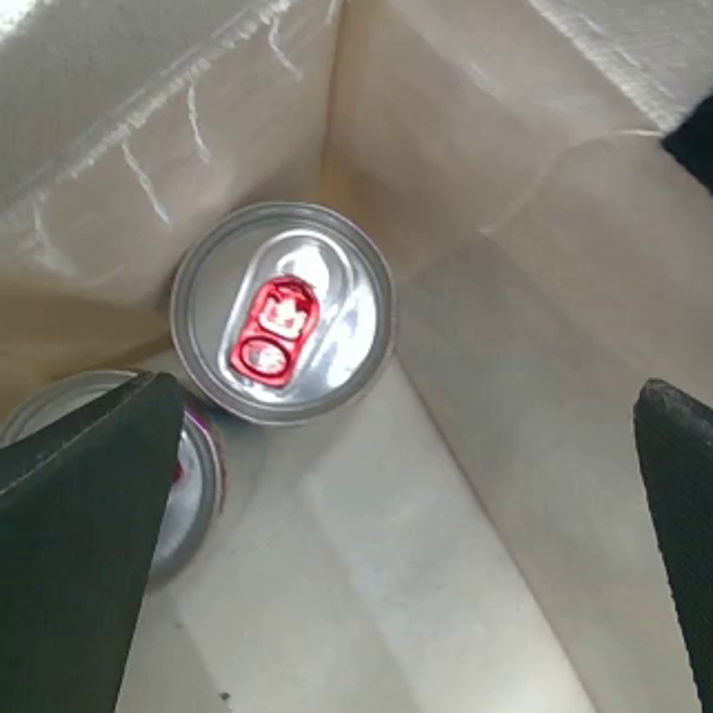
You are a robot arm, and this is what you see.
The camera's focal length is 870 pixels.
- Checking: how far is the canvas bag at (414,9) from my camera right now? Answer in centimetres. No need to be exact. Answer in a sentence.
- Relative to the camera, the canvas bag at (414,9) sits at a depth of 13 cm.
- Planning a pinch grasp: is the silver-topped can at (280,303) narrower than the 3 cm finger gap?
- No.
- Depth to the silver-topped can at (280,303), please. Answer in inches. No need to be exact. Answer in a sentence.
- The silver-topped can at (280,303) sits 8 in from the camera.
